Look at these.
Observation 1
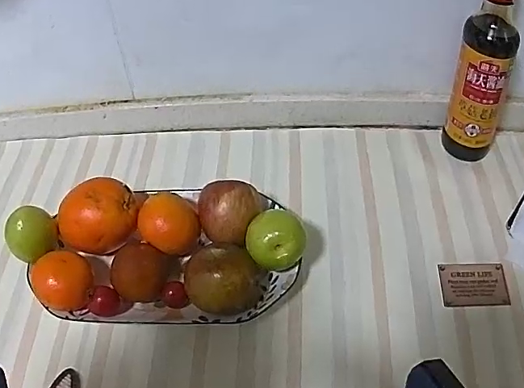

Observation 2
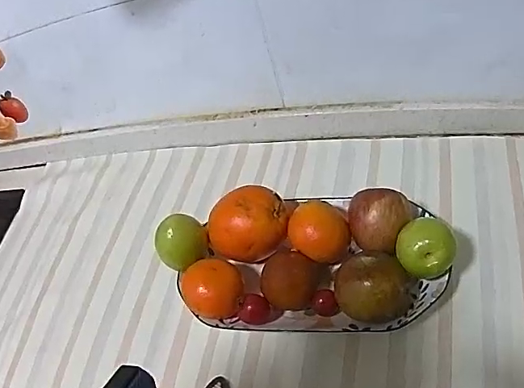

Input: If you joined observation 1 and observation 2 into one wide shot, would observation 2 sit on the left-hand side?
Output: Yes.
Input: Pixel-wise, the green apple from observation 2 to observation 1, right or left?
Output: Left.
